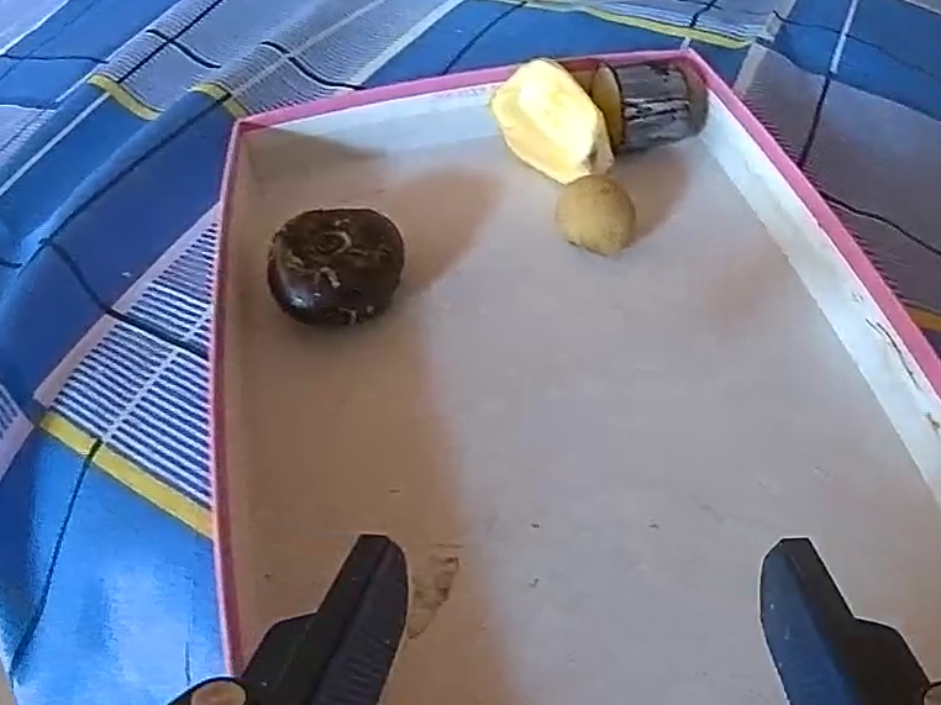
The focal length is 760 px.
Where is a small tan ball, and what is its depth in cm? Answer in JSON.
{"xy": [597, 216], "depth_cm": 24.4}
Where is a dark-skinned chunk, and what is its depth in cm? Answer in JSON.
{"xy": [658, 105], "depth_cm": 27.3}
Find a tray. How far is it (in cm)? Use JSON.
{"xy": [884, 331], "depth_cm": 21.1}
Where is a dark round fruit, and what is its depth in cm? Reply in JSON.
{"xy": [337, 266], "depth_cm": 21.7}
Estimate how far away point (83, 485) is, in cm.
19.4
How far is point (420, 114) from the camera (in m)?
0.283
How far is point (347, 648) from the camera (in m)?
0.087
